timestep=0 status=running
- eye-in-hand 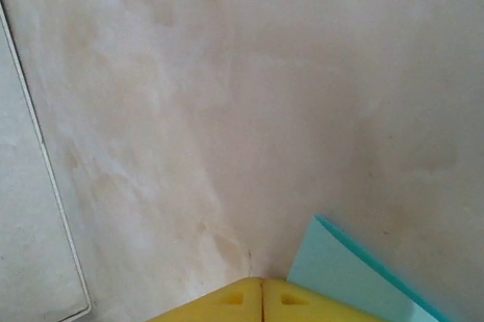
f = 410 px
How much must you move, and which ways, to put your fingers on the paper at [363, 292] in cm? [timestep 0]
That's 1.8 cm to the right, 1.7 cm up and 1.4 cm back.

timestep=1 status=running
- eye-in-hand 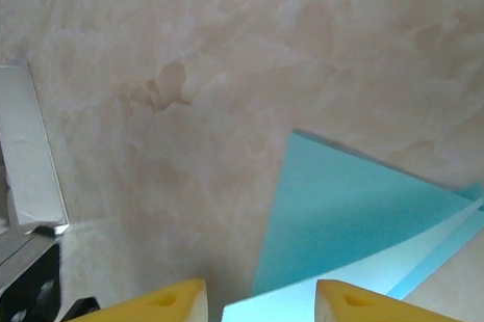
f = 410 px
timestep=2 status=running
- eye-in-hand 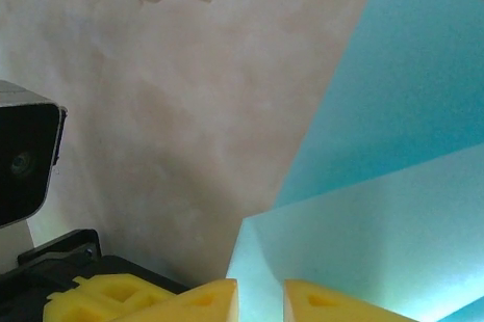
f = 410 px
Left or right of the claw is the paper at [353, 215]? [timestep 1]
Right, judging by the image.

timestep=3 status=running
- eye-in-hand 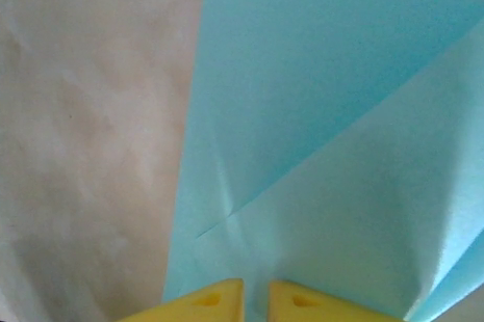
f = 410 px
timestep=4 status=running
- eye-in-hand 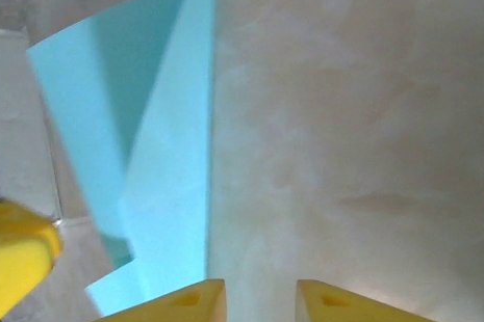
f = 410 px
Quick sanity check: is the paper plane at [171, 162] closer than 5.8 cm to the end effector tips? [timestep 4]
No.

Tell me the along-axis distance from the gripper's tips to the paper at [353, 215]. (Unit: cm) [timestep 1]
6.8 cm in the pointing direction.

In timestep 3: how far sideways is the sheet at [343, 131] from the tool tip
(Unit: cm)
My estimate is 1.5 cm to the right.

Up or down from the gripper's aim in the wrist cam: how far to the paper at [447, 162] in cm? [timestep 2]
Estimate: 2.8 cm up.

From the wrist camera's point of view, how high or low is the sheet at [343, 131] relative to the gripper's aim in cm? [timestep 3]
Move 4.2 cm up.

